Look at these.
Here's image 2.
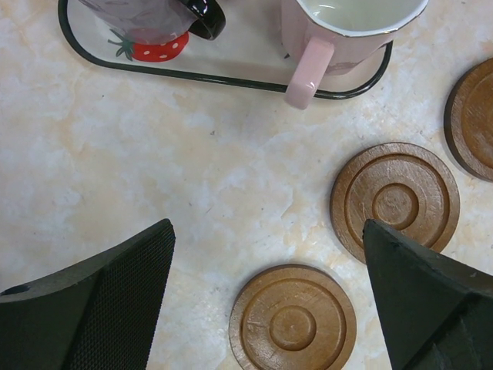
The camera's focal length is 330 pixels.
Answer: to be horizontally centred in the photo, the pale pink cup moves left.
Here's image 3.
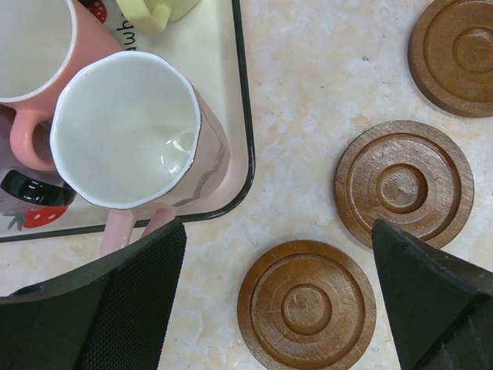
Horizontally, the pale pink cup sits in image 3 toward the left.
